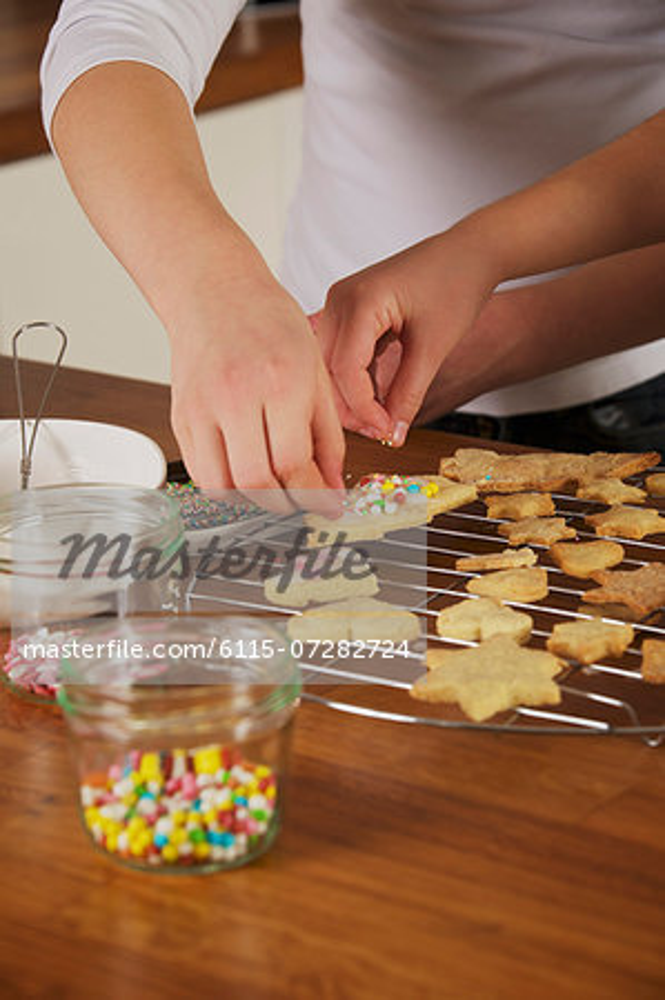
range the cookie on rack at pixel <388, 507> to the glass jar at pixel <181, 738> = 10 inches
the cookie on rack at pixel <388, 507> z distance from camera = 35 inches
the glass jar at pixel <181, 738> camera distance = 26 inches
